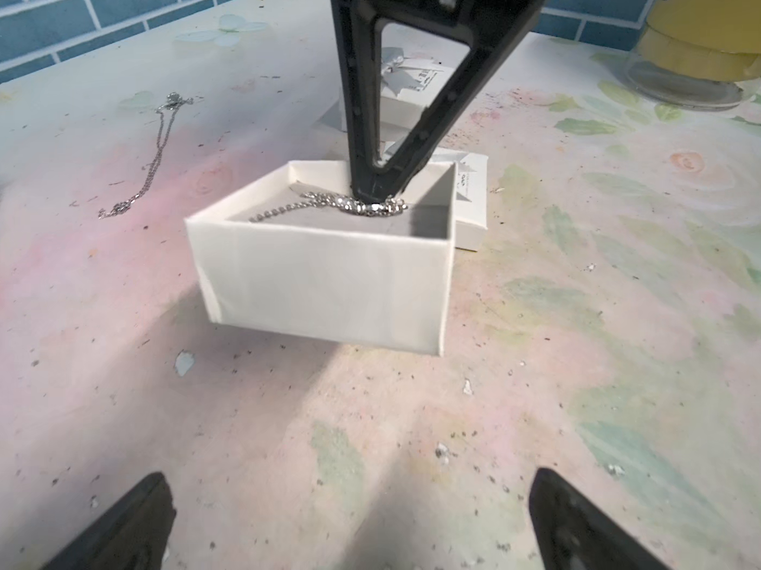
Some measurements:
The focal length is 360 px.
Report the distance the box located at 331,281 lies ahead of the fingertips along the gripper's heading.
1.4 cm

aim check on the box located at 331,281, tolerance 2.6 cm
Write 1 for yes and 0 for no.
0

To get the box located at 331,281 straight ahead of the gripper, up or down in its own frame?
up

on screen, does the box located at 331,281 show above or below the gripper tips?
above

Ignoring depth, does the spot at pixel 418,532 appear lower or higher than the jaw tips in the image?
lower

